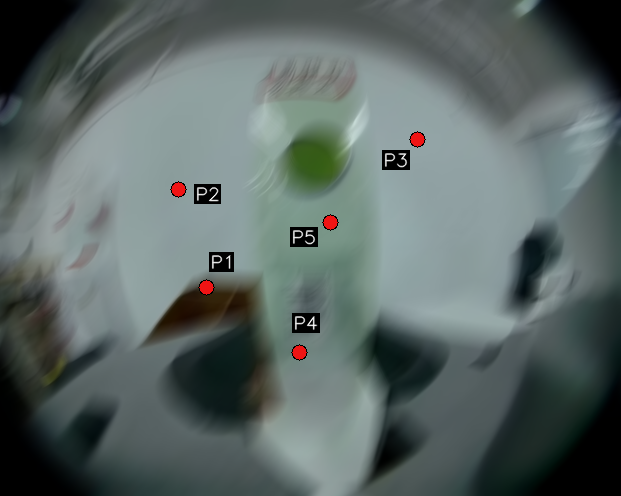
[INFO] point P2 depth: 43.3cm
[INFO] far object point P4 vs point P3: point P3
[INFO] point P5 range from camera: 4.8cm
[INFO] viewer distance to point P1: 25.3cm
